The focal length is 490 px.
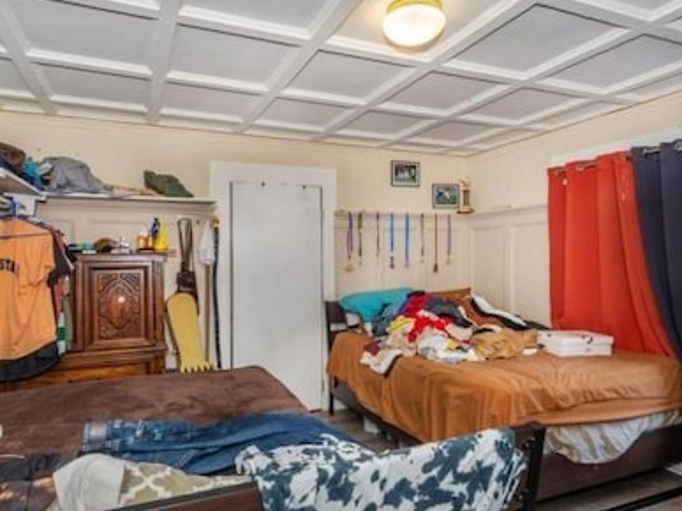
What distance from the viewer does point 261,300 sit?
4114mm

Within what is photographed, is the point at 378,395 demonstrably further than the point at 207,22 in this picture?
Yes

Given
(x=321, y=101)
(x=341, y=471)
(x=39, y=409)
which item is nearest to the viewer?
(x=341, y=471)

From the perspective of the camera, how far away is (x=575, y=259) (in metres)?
3.56

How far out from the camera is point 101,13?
2102 millimetres

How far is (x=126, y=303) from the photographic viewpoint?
320 centimetres

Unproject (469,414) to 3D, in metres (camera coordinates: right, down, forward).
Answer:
(0.65, 0.81, 2.49)

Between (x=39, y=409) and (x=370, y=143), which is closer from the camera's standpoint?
(x=39, y=409)

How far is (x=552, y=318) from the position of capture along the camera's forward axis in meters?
3.84

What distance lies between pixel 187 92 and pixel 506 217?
2.90 metres

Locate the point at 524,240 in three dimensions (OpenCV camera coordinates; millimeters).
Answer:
(1592, -129, 4257)

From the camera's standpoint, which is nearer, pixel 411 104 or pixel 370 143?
pixel 411 104

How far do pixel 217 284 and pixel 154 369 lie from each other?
0.91 m

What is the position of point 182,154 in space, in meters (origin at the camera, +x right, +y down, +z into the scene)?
(-1.27, -0.81, 3.89)

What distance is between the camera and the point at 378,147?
14.9 feet

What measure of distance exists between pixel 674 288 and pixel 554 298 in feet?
3.19

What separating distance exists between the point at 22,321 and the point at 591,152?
3.82m

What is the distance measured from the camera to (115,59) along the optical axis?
8.45ft

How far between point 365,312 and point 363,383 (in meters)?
0.75

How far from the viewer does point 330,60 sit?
2.60 m

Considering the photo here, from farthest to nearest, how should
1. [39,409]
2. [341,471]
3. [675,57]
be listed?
[675,57] > [39,409] > [341,471]

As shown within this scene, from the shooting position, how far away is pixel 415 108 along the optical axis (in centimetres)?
340

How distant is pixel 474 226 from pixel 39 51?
3.79 m
